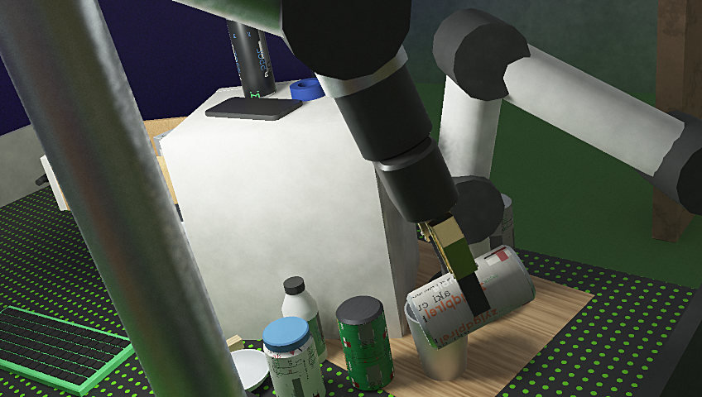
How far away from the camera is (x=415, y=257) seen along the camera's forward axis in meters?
1.220

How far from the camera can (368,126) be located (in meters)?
0.619

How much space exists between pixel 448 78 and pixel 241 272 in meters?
0.428

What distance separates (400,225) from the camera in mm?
1088

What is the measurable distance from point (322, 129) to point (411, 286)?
354 mm

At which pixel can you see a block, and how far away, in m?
(235, 343), 1.099 m

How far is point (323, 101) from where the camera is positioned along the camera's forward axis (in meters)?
1.034

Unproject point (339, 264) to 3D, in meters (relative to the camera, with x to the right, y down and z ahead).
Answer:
(-0.017, 0.098, 1.026)

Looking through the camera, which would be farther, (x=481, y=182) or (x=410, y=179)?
(x=481, y=182)

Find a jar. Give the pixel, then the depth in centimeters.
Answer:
(293,358), 90.9 centimeters

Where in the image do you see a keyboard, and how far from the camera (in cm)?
(59, 351), 116.0 cm

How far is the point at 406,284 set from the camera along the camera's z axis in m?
1.114

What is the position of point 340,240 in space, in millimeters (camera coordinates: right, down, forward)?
(-15, 61, 1006)

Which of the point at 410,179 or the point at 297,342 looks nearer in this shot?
the point at 410,179

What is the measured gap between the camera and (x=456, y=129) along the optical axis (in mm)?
963

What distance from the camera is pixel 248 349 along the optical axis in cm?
106.5

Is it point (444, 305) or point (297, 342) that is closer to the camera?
point (444, 305)

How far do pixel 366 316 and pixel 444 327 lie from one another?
0.776 ft

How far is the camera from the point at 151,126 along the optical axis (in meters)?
1.220

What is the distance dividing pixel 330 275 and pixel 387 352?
15.1 cm
